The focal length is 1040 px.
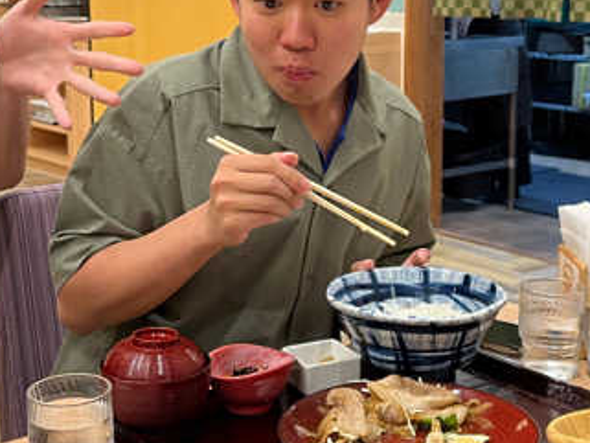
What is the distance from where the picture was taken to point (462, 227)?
5452 millimetres

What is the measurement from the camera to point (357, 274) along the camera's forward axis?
5.00 ft

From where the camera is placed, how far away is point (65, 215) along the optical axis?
5.14 ft

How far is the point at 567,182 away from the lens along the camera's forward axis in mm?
6249

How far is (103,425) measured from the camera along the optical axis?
1099mm

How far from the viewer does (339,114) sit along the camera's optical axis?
1.77m

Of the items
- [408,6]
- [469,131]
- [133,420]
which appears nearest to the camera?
[133,420]

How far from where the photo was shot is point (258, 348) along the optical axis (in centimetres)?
136

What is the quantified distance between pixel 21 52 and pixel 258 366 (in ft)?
2.06

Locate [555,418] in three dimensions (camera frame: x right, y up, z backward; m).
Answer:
(0.30, -0.22, -1.21)

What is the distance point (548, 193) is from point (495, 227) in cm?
77

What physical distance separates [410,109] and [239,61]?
380 millimetres

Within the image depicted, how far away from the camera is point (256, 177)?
4.28 ft

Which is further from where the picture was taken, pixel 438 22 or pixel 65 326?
pixel 438 22

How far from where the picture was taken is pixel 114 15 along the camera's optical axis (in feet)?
20.9

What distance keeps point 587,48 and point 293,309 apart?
14.6 feet

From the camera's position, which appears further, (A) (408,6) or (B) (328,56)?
(A) (408,6)

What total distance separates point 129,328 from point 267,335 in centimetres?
21

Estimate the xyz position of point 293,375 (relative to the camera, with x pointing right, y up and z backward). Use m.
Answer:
(0.00, -0.20, -1.38)

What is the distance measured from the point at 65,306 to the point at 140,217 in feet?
0.58

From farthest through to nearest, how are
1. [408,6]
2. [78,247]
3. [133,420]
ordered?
[408,6]
[78,247]
[133,420]

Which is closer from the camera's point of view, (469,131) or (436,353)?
(436,353)

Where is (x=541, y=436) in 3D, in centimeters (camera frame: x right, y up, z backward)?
(28, -24, -121)
